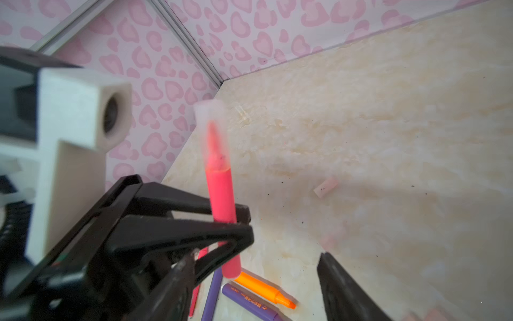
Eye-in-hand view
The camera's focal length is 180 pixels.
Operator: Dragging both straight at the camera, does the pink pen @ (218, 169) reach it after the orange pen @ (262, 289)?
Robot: No
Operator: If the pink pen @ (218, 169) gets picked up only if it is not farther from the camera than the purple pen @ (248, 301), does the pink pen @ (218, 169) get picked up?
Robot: Yes
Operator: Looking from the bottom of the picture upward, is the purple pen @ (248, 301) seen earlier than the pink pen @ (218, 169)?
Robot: Yes
